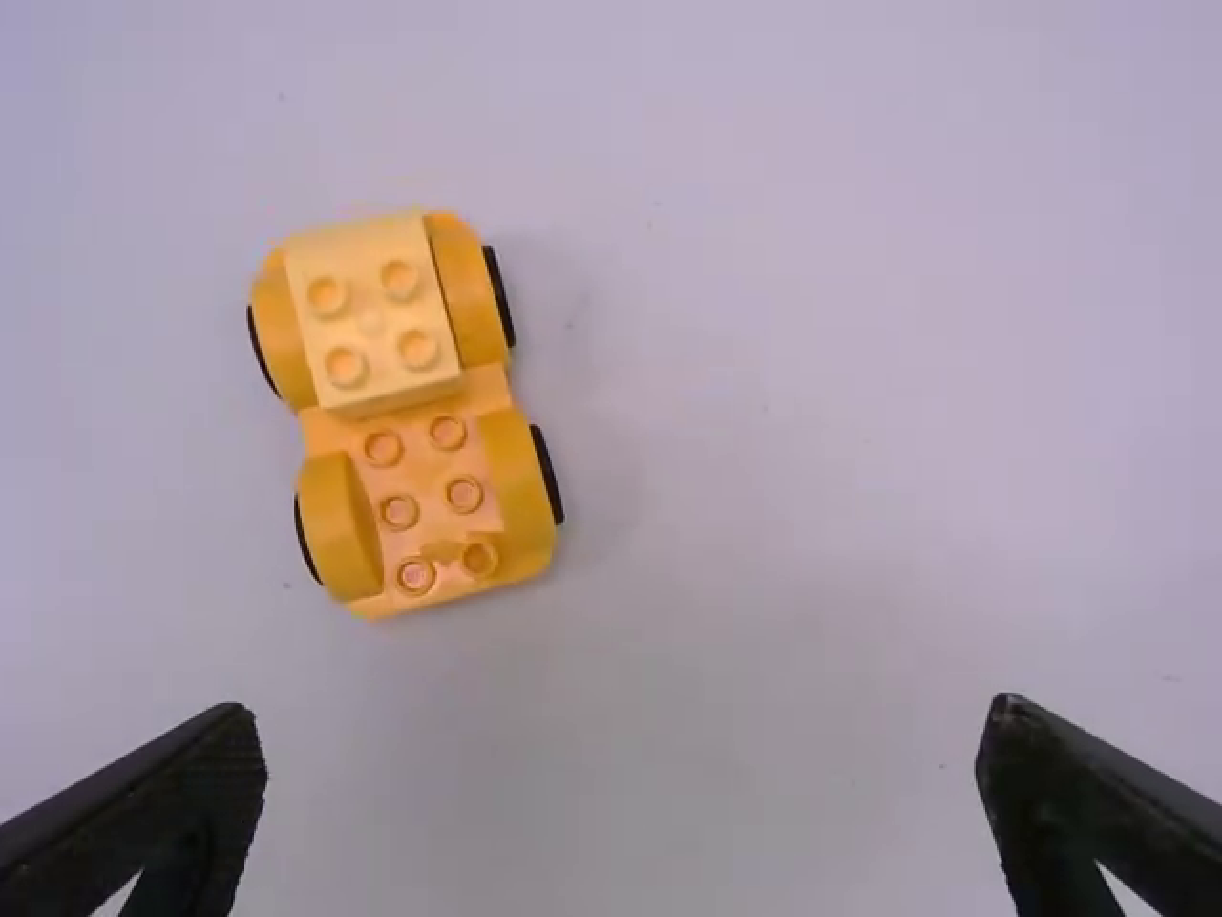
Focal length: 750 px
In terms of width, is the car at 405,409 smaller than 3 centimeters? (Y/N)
N
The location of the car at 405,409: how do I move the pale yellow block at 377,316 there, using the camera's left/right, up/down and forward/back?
right 0.2 centimeters, then down 1.9 centimeters, then forward 1.6 centimeters
